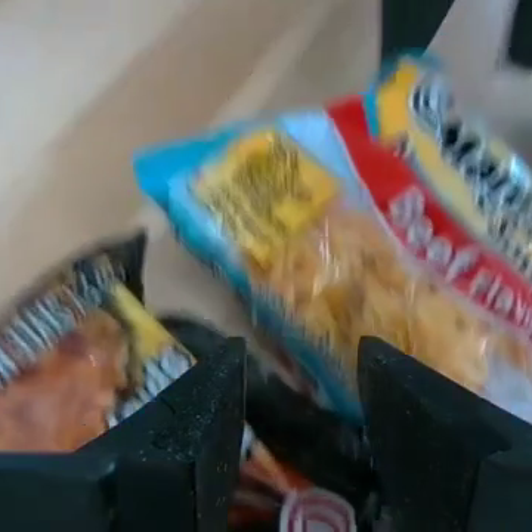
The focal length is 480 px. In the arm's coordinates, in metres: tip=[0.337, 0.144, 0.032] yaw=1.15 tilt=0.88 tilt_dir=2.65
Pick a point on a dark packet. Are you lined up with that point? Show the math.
Dark packet: pixel (274, 466)
Where the gripper would land if lowered vertically: (289, 378)
Gap right in the image ~ -0.004 m
Gap up in the image ~ -0.023 m
Image right, in the arm's axes = (cos(yaw), sin(yaw)) = (cos(1.15), sin(1.15)) = (0.408, 0.913)
Image up, in the arm's axes = (-sin(yaw), cos(yaw)) = (-0.913, 0.408)
Move = gap right * image right + gap up * image up = -0.004 * (0.408, 0.913) + (-0.023) * (-0.913, 0.408) = (0.019, -0.013) m
Goal = tip + move = (0.337, 0.144) + (0.019, -0.013) = (0.356, 0.131) m
Distance to move = sqrt(0.019**2 + (-0.013)**2) = 0.023 m
Lined up (within 0.02 m)? 0.023 >= 0.02, so no
